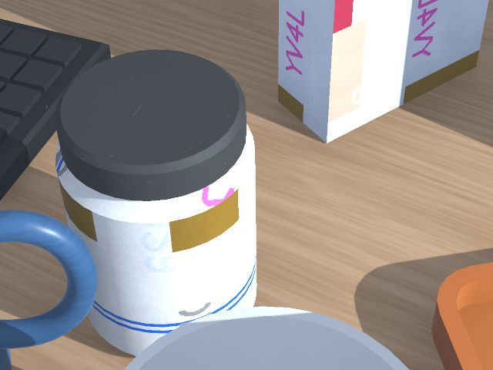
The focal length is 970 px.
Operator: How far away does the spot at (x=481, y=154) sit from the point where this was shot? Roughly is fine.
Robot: About 17 inches
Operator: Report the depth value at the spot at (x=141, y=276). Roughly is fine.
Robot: About 12 inches
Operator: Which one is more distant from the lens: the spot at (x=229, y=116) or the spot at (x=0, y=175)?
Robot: The spot at (x=0, y=175)
